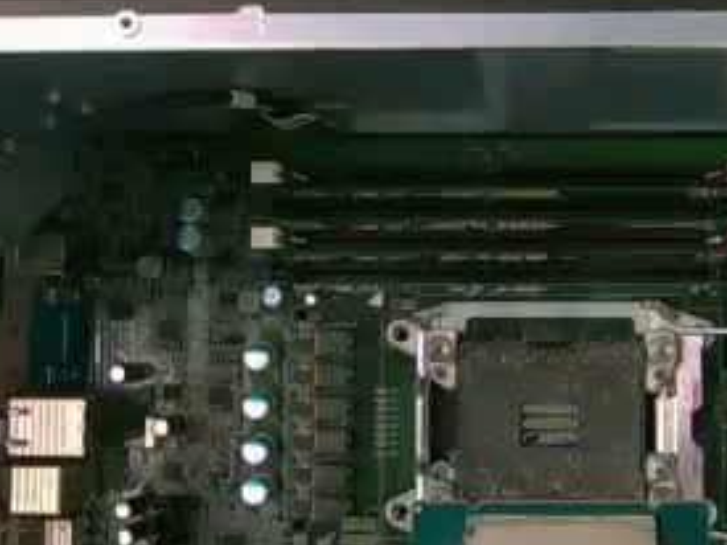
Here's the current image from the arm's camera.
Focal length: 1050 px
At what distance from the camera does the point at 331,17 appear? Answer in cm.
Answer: Roughly 19.0 centimetres from the viewpoint.
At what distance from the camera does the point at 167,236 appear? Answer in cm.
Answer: Roughly 34.8 centimetres from the viewpoint.
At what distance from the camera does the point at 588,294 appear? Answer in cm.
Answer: Roughly 32.6 centimetres from the viewpoint.
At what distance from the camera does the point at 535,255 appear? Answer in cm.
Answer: Roughly 32.9 centimetres from the viewpoint.
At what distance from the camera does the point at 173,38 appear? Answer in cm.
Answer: Roughly 19.5 centimetres from the viewpoint.
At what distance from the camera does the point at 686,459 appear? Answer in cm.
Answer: Roughly 31.3 centimetres from the viewpoint.
